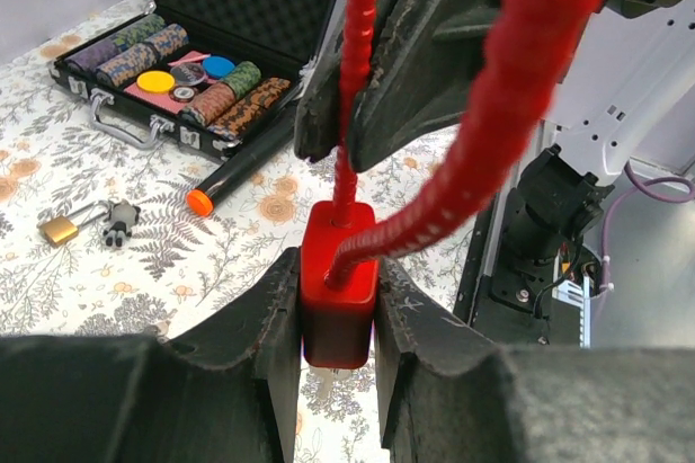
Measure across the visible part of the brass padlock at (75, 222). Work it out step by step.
True size ≈ 7.3 cm
Edges: (45, 238), (109, 205)
Size in the image = √((109 − 45)² + (238 − 205)²) = 72 px
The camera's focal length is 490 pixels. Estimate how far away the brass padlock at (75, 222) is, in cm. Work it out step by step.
Depth = focal length × true size ÷ size in the image = 490 × 7.3 ÷ 72 = 49.7 cm
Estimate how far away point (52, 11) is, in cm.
75.7
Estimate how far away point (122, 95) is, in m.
0.631
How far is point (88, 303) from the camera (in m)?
0.467
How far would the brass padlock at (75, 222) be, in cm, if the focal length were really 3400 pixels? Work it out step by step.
Depth = focal length × true size ÷ size in the image = 3400 × 7.3 ÷ 72 = 344.7 cm
